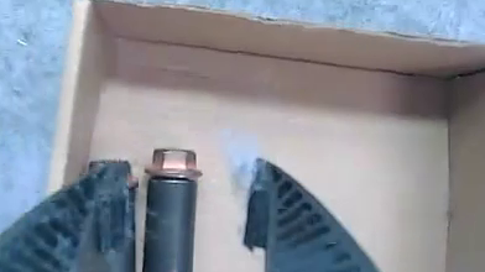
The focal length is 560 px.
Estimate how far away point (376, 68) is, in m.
0.218
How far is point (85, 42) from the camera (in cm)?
17.0
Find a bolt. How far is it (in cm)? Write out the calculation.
Location: (167, 265)
Edge pixels: (144, 256), (192, 258)
Span in pixels = √((192 − 144)² + (258 − 256)²) = 48 px
Actual span ≈ 1.7 cm
Distance from the camera = focal length × actual span ÷ span in pixels = 560 × 1.7 ÷ 48 = 19.8 cm
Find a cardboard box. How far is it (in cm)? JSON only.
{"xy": [418, 136], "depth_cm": 21.9}
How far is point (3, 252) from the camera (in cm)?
9.4
